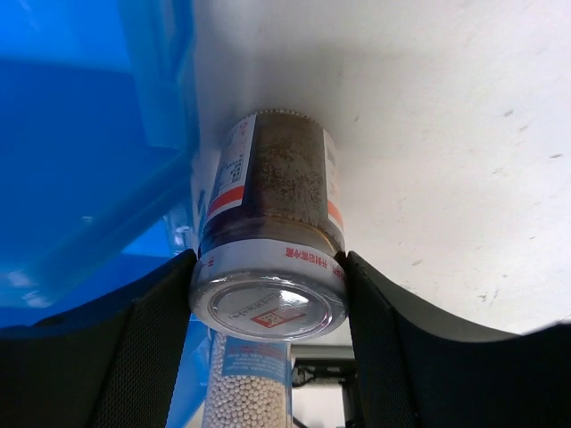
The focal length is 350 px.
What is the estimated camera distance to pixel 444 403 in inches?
2.38

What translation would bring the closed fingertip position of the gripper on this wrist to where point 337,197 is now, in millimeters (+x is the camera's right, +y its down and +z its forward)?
(30, -27, 12)

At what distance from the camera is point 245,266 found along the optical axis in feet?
0.377

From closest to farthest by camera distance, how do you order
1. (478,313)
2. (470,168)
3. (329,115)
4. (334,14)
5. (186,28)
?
(186,28) < (334,14) < (329,115) < (470,168) < (478,313)

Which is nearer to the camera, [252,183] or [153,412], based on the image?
[153,412]

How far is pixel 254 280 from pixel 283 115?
0.303 feet

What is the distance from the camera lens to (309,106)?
0.603ft

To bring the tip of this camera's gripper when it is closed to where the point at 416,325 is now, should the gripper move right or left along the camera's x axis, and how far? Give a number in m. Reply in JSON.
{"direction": "right", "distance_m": 0.034}

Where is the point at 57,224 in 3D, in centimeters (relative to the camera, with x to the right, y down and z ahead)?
(-7.1, 0.2, 10.7)

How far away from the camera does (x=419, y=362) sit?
2.56 inches

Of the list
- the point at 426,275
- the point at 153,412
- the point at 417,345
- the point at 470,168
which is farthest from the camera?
the point at 426,275

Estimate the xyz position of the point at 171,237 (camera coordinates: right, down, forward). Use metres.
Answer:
(-0.059, 0.009, 0.180)

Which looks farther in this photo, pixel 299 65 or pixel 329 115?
pixel 329 115

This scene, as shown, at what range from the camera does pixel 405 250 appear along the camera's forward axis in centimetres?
28.1

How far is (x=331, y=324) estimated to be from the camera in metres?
0.136

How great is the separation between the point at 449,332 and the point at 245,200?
88mm

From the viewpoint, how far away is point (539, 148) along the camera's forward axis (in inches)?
8.11

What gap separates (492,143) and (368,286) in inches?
5.94

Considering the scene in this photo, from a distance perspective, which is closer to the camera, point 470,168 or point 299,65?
point 299,65

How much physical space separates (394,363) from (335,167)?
112mm

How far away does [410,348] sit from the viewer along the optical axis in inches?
2.73

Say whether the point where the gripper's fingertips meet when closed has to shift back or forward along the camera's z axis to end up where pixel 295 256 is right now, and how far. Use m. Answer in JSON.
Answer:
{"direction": "back", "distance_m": 0.031}

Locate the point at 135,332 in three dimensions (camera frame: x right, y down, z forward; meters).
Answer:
(-0.038, 0.028, 0.087)

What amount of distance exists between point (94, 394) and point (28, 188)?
3.12 inches

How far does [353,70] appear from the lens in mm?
170

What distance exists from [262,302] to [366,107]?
11.9cm

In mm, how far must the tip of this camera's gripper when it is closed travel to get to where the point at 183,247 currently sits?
61
